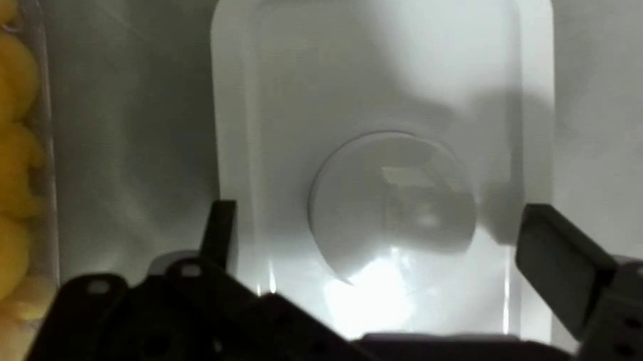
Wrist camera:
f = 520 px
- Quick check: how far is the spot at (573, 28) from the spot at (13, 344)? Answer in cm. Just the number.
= 23.0
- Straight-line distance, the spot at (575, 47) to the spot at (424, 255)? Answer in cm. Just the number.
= 10.0
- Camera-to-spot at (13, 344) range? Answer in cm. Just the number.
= 17.2
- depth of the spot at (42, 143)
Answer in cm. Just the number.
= 18.7
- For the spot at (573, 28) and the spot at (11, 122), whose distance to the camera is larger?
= spot at (573, 28)
